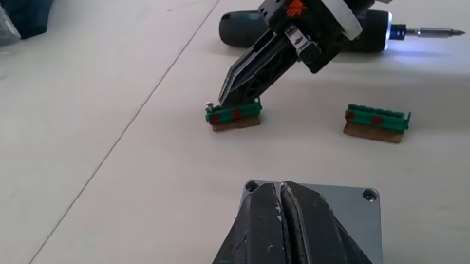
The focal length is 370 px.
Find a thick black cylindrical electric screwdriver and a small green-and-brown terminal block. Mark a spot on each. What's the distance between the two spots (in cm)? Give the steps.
Thick black cylindrical electric screwdriver: at (240, 28), depth ~ 36.6 cm
Small green-and-brown terminal block: at (243, 116), depth ~ 30.6 cm
Offset in the image plane ~ 9.5 cm
Depth offset = 36.6 - 30.6 = 6.0 cm
Total distance = sqrt(offset in the image plane**2 + depth offset**2) = sqrt(9.5**2 + 6.0**2) = 11.2 cm
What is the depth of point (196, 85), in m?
0.354
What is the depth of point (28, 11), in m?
0.468
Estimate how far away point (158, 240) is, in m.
0.246
